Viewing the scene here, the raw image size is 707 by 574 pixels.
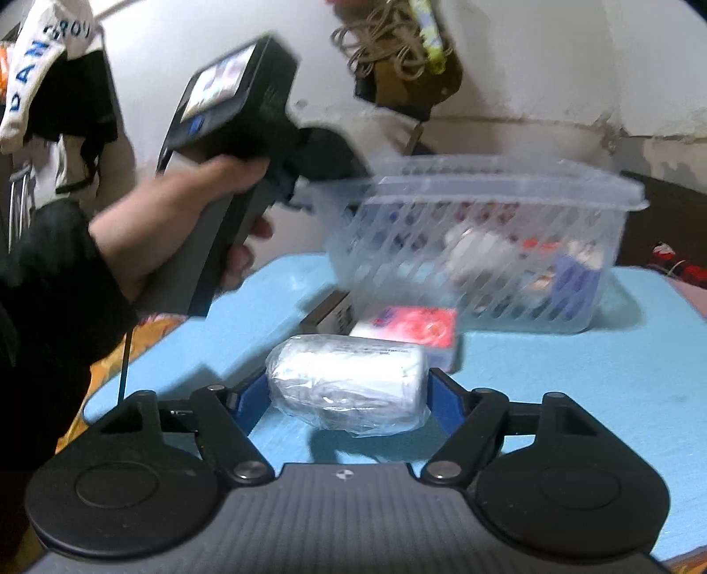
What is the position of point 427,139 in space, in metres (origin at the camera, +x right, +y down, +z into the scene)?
(0.234, -0.467, 0.890)

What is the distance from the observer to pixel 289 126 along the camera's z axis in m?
0.17

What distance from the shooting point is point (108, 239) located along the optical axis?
0.12 metres

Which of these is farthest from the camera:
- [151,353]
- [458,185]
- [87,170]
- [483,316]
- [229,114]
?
[87,170]

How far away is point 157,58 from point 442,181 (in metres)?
1.19

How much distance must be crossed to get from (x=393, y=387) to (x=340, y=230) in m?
0.17

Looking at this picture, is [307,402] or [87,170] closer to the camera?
[307,402]

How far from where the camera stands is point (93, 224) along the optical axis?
0.12 metres

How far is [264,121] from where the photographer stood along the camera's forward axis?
0.522 ft

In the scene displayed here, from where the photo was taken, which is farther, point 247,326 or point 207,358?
point 247,326

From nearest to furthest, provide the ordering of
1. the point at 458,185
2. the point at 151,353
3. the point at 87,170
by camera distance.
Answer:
the point at 458,185
the point at 151,353
the point at 87,170

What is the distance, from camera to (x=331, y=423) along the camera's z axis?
0.384 feet

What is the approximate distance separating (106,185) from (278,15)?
86.5 cm

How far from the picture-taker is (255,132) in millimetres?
161

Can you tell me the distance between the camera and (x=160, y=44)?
0.75 m

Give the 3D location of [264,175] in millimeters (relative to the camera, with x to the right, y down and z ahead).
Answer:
(-53, -74, 191)

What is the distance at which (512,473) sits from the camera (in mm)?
51

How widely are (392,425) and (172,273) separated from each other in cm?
13.1

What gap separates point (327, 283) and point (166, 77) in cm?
102.3

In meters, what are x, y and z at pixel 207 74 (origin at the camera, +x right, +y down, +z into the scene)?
(-0.097, -0.151, 0.172)

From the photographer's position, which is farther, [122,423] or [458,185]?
[458,185]

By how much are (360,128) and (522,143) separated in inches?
21.44

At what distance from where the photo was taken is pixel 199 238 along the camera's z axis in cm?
16.1
